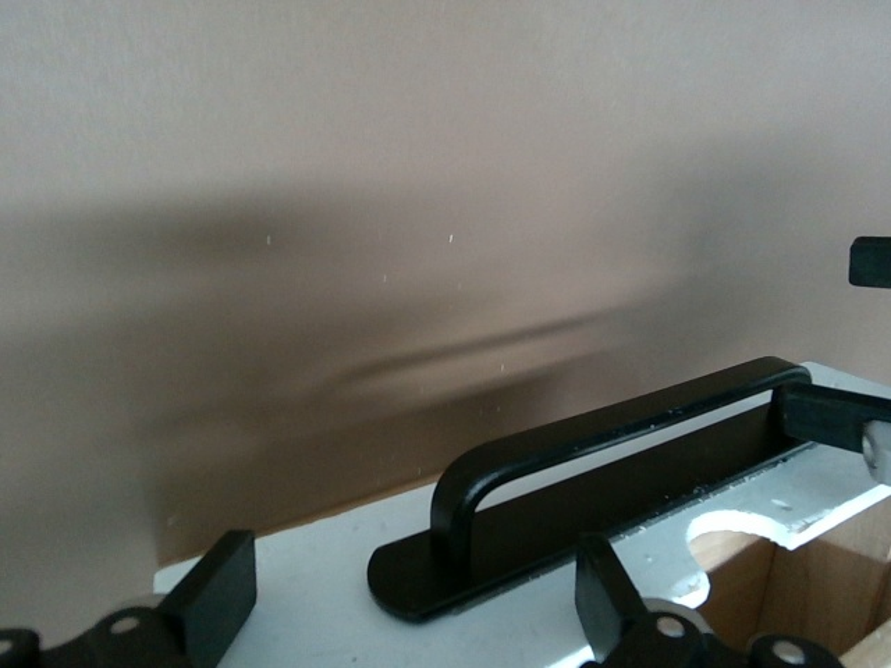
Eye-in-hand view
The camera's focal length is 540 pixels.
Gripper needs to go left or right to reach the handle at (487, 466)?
Right

